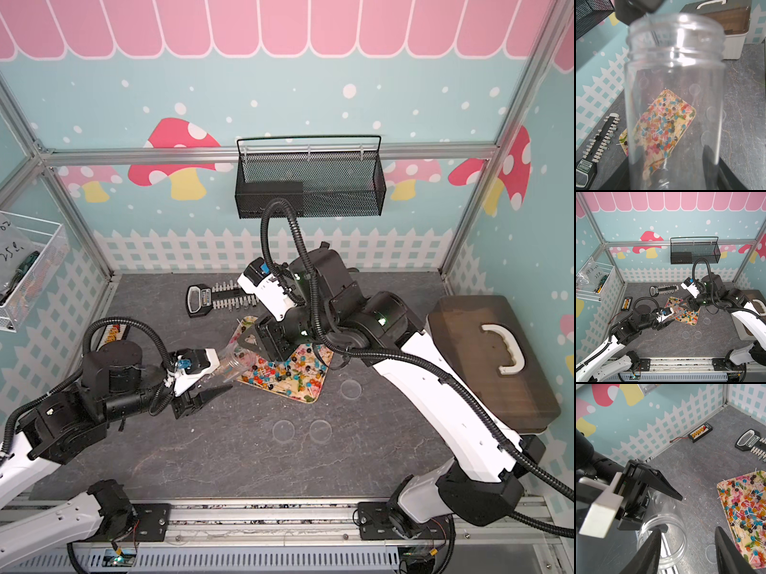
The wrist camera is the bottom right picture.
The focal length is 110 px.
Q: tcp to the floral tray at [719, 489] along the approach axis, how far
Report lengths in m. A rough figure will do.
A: About 0.35 m
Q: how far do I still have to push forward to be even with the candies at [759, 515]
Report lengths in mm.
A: About 230 mm
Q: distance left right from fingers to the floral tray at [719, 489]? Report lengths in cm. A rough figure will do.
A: Right: 15 cm
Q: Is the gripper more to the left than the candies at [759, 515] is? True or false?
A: True
